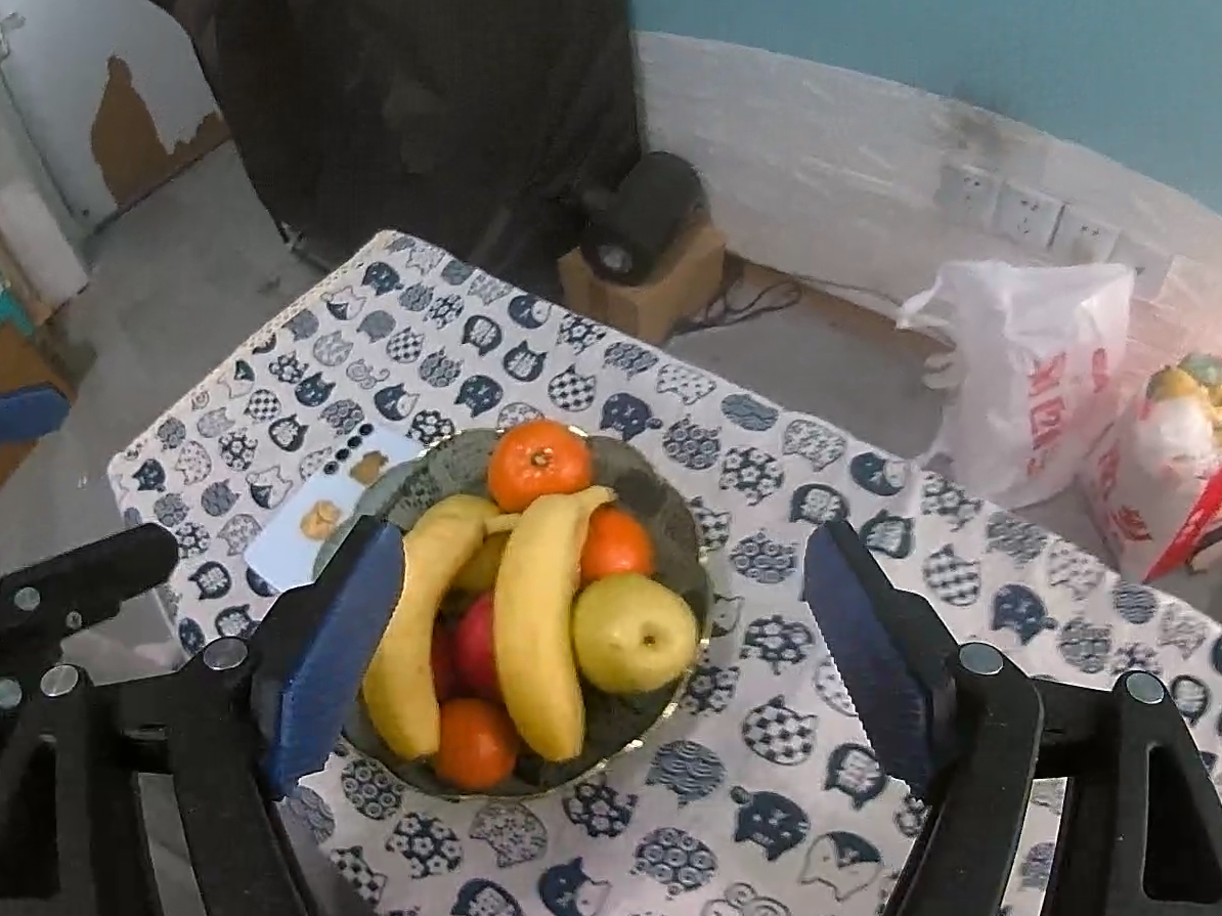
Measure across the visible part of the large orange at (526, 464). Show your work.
Physical size ≈ 6.4 cm
Edge pixels: (487, 479), (586, 444)
Size in pixels = √((586 − 487)² + (479 − 444)²) = 105 px
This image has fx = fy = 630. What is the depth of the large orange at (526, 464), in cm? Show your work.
Distance = focal length × physical size ÷ size in pixels = 630 × 6.4 ÷ 105 = 38.4 cm
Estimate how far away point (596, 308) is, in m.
0.999
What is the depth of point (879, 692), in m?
0.079
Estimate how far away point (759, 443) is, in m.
0.409
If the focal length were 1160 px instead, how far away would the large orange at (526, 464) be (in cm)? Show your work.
Distance = focal length × physical size ÷ size in pixels = 1160 × 6.4 ÷ 105 = 70.7 cm
